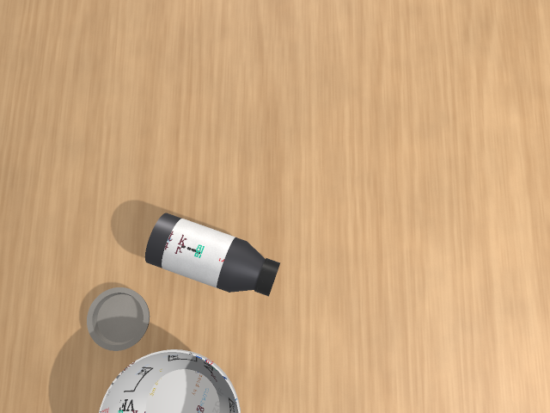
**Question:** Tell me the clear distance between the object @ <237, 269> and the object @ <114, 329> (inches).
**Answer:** 1.1

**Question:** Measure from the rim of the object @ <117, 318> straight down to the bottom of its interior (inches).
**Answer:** 0.3

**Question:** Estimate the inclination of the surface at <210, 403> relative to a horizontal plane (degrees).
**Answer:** 0

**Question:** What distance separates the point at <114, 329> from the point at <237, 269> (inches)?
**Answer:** 5.0

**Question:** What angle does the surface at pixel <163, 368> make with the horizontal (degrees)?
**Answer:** 54

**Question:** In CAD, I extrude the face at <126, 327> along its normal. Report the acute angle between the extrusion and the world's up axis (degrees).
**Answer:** 0

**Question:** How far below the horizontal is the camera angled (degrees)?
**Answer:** 79

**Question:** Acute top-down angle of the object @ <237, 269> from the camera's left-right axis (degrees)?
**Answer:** 19

